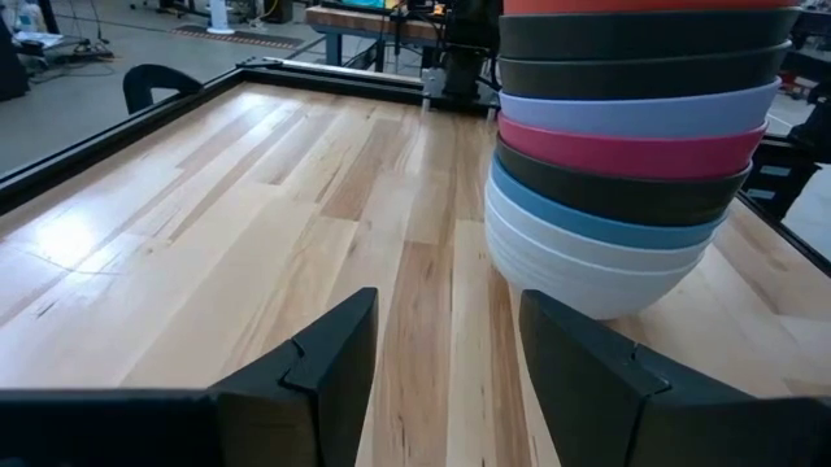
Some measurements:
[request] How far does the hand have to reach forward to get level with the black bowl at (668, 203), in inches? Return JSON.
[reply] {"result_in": 4.2}
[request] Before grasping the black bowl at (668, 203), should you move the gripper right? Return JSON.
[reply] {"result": true}
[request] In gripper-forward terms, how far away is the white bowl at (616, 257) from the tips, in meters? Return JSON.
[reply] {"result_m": 0.108}
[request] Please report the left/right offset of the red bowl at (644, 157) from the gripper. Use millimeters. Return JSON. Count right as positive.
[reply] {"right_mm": 99}
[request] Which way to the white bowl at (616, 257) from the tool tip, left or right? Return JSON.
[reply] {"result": "right"}
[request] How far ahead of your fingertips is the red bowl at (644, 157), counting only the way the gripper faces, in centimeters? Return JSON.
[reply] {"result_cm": 10.7}
